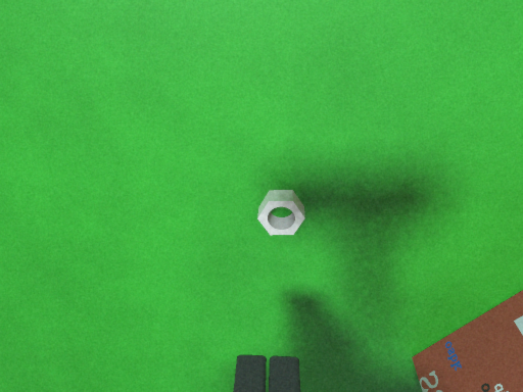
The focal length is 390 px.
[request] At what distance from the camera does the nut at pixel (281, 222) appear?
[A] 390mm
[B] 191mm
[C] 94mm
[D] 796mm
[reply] B
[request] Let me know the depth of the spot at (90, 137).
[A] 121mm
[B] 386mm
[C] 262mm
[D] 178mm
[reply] D
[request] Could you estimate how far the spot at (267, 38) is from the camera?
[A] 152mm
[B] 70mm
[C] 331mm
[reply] A
